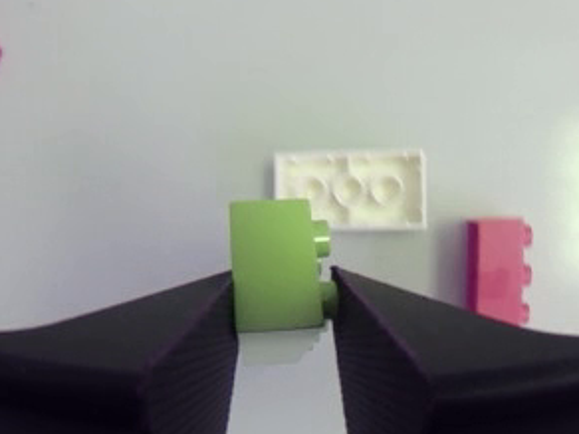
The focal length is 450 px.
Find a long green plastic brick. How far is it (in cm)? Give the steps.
Pixel: (274, 268)
Opposite edges: (276, 200), (284, 329)
Span in pixels = sqrt((284 - 276)^2 + (329 - 200)^2) = 129 px
Actual span: about 3.4 cm
Depth = focal length * actual span / span in pixels = 450 * 3.4 / 129 = 11.9 cm
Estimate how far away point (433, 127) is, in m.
0.201
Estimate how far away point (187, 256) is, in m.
0.225
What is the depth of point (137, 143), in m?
0.240
